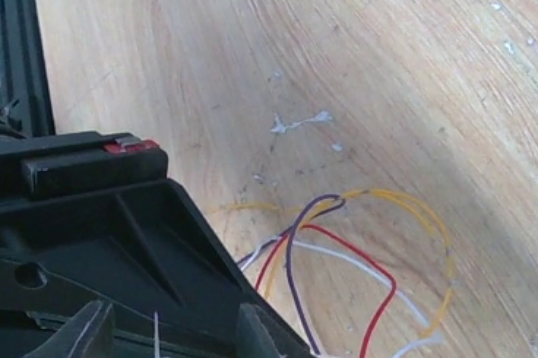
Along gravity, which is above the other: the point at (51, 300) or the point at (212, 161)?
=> point at (51, 300)
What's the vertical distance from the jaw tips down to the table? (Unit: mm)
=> 153
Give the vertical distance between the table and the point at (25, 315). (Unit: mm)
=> 161
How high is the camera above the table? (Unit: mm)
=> 262
